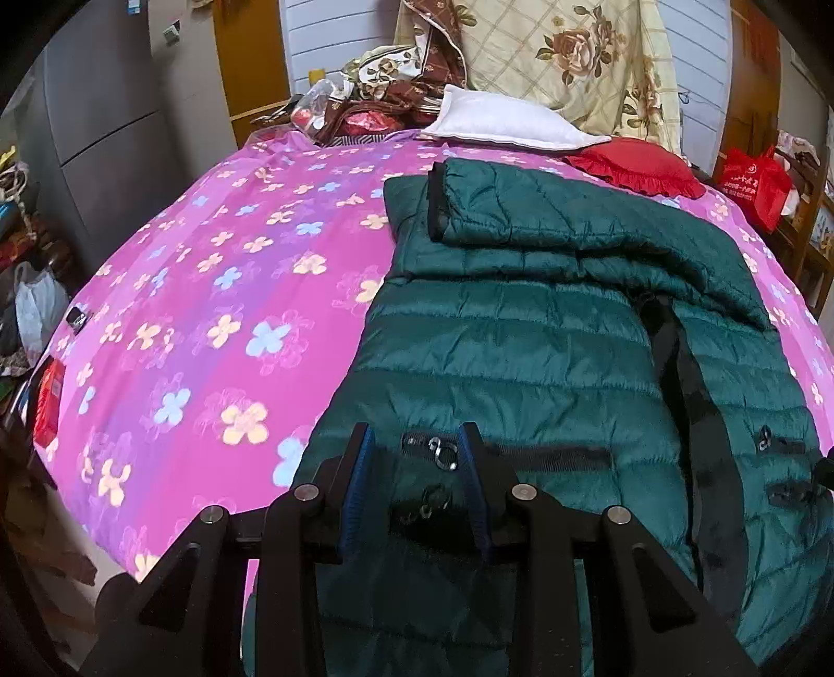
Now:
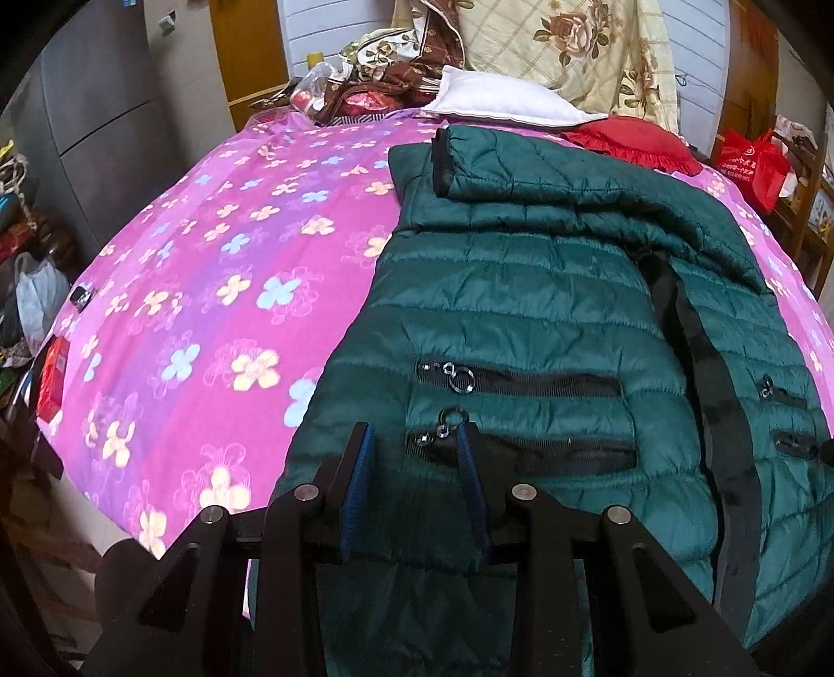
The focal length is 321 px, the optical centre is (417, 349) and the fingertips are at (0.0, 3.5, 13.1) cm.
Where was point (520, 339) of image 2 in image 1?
[511, 409]
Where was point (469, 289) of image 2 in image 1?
[460, 352]
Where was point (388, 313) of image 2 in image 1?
[376, 378]
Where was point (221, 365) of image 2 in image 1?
[211, 415]
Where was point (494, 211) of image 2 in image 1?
[490, 258]
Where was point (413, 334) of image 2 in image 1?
[400, 403]
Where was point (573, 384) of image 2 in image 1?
[562, 458]
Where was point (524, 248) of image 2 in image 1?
[520, 300]
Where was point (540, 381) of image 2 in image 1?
[529, 455]
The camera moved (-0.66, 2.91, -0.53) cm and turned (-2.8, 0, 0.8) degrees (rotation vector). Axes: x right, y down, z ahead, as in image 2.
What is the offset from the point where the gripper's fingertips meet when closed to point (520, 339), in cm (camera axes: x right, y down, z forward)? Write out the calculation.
Match in image 1: (511, 409)
Lens distortion: small
Corrected for the turn = (511, 409) rotated by (2.8, 0, -0.8) degrees = (511, 392)
Parallax in y = 392 - 339 = 53 px
Pixels from centre = 392 - 349 = 43 px
Depth = (focal length * move down - pixels from centre * move ahead) / parallax = (321 * 2.91 - 43 * (-0.53)) / 53 = (934.11 - (-22.79)) / 53 = 956.9 / 53 = 18.1 cm
Right of the camera: about 6.1 cm
Down from the camera: about -0.6 cm
From the fingertips = (right, down, depth) - fingertips = (6.1, -0.6, 18.1) - (0.0, 3.5, 13.1) = (6.1, -4.1, 5.0) cm
Between the fingers? no
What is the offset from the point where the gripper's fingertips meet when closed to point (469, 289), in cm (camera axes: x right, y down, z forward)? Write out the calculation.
Match in image 1: (460, 352)
Lens distortion: small
Corrected for the turn = (460, 352) rotated by (2.8, 0, -0.8) degrees = (460, 336)
Parallax in y = 336 - 289 = 47 px
Pixels from centre = 336 - 349 = -13 px
Depth = (focal length * move down - pixels from centre * move ahead) / parallax = (321 * 2.91 - (-13) * (-0.53)) / 47 = (934.11 - 6.89) / 47 = 927.22 / 47 = 19.7 cm
Right of the camera: about 3.3 cm
Down from the camera: about -3.8 cm
From the fingertips = (right, down, depth) - fingertips = (3.3, -3.8, 19.7) - (0.0, 3.5, 13.1) = (3.3, -7.3, 6.6) cm
Between the fingers? no
